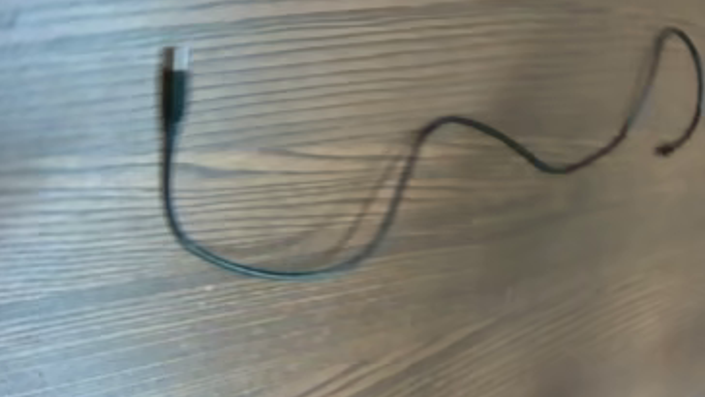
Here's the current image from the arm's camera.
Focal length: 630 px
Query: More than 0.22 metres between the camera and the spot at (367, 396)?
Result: yes
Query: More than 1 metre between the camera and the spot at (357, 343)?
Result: no
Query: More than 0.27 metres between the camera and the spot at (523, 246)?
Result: yes
